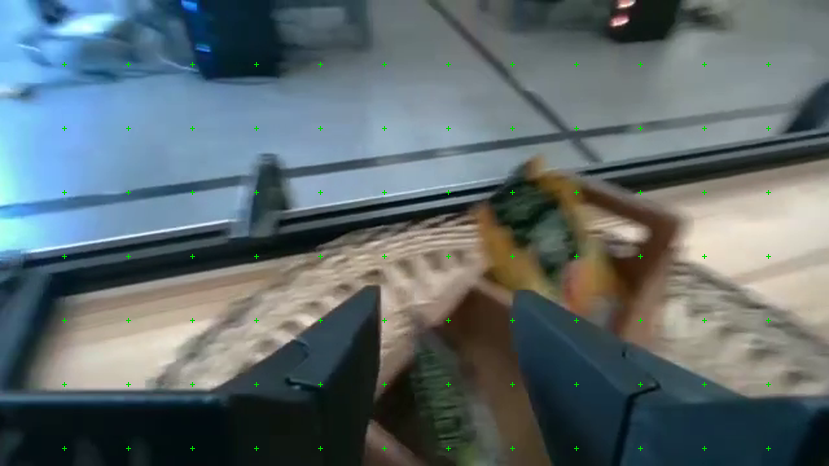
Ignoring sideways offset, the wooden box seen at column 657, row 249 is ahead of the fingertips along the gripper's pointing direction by 0.095 m.
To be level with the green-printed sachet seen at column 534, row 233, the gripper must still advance 0.083 m.
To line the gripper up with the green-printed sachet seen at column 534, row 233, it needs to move 0.043 m right.
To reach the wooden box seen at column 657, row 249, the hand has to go right.
